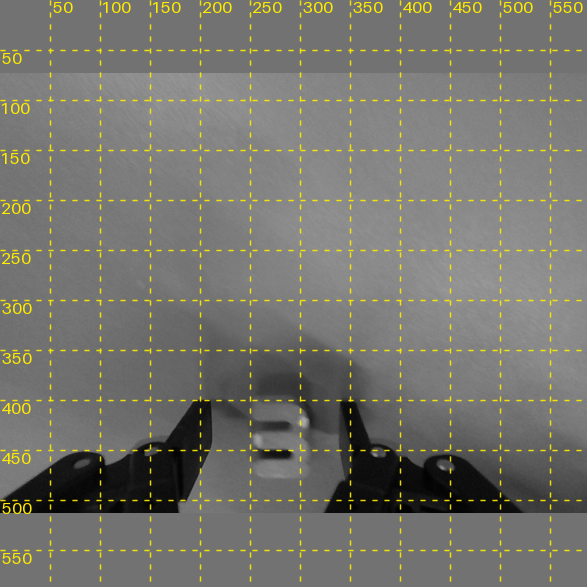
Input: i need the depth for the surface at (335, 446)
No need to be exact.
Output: About 158 mm.
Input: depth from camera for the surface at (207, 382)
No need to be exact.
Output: About 155 mm.
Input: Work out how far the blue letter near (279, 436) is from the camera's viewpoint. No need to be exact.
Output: About 141 mm.
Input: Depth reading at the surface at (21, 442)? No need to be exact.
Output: About 162 mm.
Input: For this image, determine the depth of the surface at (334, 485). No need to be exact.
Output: About 162 mm.
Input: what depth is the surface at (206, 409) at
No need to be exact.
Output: About 150 mm.
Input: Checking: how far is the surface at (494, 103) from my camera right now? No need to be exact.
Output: About 131 mm.
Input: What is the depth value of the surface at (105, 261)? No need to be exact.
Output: About 146 mm.
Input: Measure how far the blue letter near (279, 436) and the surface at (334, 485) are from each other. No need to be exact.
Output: About 44 mm.
